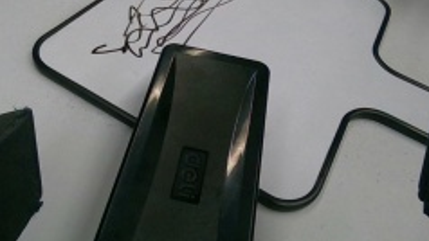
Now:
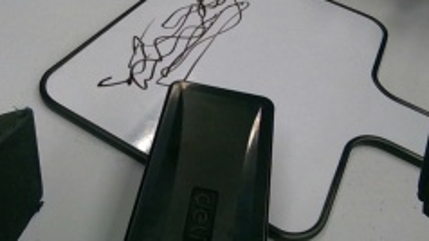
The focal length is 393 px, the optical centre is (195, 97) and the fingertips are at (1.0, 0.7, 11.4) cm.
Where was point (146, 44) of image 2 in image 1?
[143, 13]
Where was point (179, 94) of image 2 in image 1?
[172, 59]
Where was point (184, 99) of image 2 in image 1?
[177, 63]
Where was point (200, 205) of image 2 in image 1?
[189, 164]
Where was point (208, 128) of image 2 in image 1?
[200, 90]
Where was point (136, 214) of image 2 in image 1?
[123, 172]
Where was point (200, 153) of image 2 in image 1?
[191, 115]
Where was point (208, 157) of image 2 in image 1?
[199, 118]
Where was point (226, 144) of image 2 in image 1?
[218, 106]
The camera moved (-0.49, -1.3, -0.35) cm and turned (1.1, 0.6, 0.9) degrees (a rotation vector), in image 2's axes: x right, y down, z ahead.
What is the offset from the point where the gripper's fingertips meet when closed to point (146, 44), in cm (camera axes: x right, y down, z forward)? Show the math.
In image 1: (143, 13)
Lens distortion: small
With the camera's turn undone = (143, 13) rotated by (-1.1, -0.6, -0.9) degrees = (138, 22)
Shift in y = 22 − 44 = -22 px
Pixels from centre = 22 − 97 = -75 px
Depth = (focal length × move down − pixels from centre × move ahead) ÷ shift = (393 × (-1.3) − (-75) × (-0.35)) ÷ (-22) = (-510.9 − 26.25) ÷ (-22) = -537.15 ÷ (-22) = 24.4 cm
Right of the camera = (x − centre x) × depth ÷ focal length = (146 − 195) × 24.4 ÷ 393 = -3.0 cm
Down from the camera = (y − centre y) × depth ÷ focal length = (44 − 97) × 24.4 ÷ 393 = -3.3 cm
Offset = (right, down, depth) − fingertips = (-3.0, -3.3, 24.4) − (1.0, 0.7, 11.4) = (-4.0, -4.0, 13.0) cm
Would closing now pinch that exact spot? no
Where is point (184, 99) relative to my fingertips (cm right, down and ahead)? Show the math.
In image 1: (177, 63)
Lens distortion: small
With the camera's turn undone = (177, 63) rotated by (-1.1, -0.6, -0.9) degrees = (172, 71)
Shift in y = 71 − 99 = -28 px
Pixels from centre = 71 − 97 = -26 px
Depth = (focal length × move down − pixels from centre × move ahead) ÷ shift = (393 × (-1.3) − (-26) × (-0.35)) ÷ (-28) = (-510.9 − 9.1) ÷ (-28) = -520 ÷ (-28) = 18.6 cm
Right of the camera = (x − centre x) × depth ÷ focal length = (184 − 195) × 18.6 ÷ 393 = -0.5 cm
Down from the camera = (y − centre y) × depth ÷ focal length = (99 − 97) × 18.6 ÷ 393 = 0.1 cm
Offset = (right, down, depth) − fingertips = (-0.5, 0.1, 18.6) − (1.0, 0.7, 11.4) = (-1.5, -0.6, 7.2) cm
Would closing now pinch that exact spot? no
